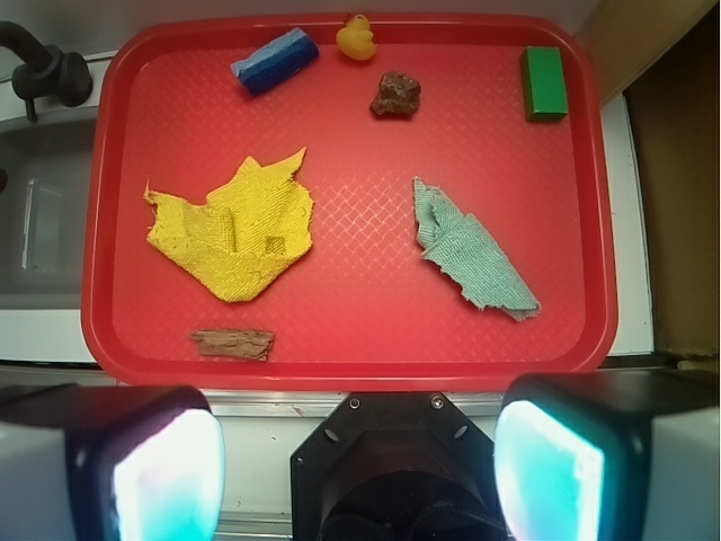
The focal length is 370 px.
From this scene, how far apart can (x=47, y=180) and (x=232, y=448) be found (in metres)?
0.280

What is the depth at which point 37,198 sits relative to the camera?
308 millimetres

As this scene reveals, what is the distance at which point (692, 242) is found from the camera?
9.51 inches

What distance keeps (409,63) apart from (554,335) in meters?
0.247

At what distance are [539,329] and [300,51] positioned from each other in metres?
0.288

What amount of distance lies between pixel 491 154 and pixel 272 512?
0.329 metres

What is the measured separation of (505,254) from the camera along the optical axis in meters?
0.285

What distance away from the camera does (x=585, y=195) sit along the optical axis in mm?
283

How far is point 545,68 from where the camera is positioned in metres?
0.284

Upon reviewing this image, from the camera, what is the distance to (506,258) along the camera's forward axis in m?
0.274

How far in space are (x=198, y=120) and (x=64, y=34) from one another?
150 mm

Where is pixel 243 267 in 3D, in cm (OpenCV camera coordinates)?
(-7.5, -0.6, 28.1)

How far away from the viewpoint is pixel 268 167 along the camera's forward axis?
0.955ft

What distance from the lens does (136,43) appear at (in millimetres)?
295

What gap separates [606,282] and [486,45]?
0.216 metres

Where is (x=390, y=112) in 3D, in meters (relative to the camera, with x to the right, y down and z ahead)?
(0.039, -0.132, 0.297)

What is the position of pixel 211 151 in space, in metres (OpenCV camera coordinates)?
(-0.106, -0.101, 0.298)

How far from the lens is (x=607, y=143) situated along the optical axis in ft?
0.963
